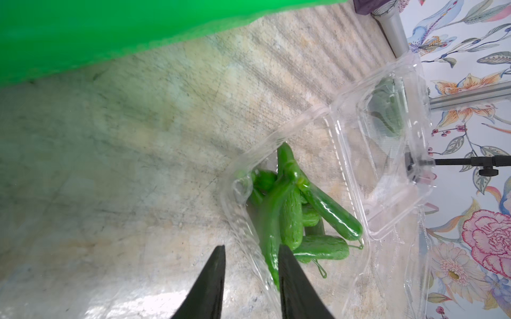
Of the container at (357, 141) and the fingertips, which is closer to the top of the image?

the container at (357, 141)

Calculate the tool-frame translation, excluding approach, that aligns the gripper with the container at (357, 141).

right: 7.4 inches; down: 1.4 inches

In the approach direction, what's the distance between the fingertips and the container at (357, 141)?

9.3 inches

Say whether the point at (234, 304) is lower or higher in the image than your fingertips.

lower

